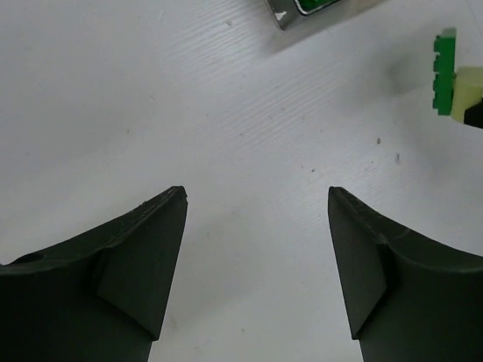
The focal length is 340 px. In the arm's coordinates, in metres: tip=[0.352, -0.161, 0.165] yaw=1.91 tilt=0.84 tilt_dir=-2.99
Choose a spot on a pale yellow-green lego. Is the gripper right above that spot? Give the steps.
Pale yellow-green lego: pixel (469, 81)
Spot straight below the gripper: (226, 164)
Error right in the image ≈ 0.179 m
Error up in the image ≈ 0.064 m
Image right, in the arm's axes = (cos(yaw), sin(yaw)) = (cos(1.91), sin(1.91)) = (-0.333, 0.943)
Image up, in the arm's axes = (-sin(yaw), cos(yaw)) = (-0.943, -0.333)
Move = error right · image right + error up · image up = 0.179 · (-0.333, 0.943) + 0.064 · (-0.943, -0.333) = (-0.120, 0.147) m
Target = tip + move = (0.352, -0.161) + (-0.120, 0.147) = (0.232, -0.014) m
Distance to move = √((-0.120)² + 0.147²) = 0.190 m
Lined up (within 0.02 m)? 0.190 ≥ 0.02, so no
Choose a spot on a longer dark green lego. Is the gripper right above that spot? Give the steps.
Longer dark green lego: pixel (445, 42)
Spot straight below the gripper: (226, 164)
Error right in the image ≈ 0.163 m
Error up in the image ≈ 0.095 m
Image right, in the arm's axes = (cos(yaw), sin(yaw)) = (cos(1.91), sin(1.91)) = (-0.333, 0.943)
Image up, in the arm's axes = (-sin(yaw), cos(yaw)) = (-0.943, -0.333)
Move = error right · image right + error up · image up = 0.163 · (-0.333, 0.943) + 0.095 · (-0.943, -0.333) = (-0.144, 0.122) m
Target = tip + move = (0.352, -0.161) + (-0.144, 0.122) = (0.208, -0.039) m
Distance to move = √((-0.144)² + 0.122²) = 0.189 m
Lined up (within 0.02 m)? 0.189 ≥ 0.02, so no
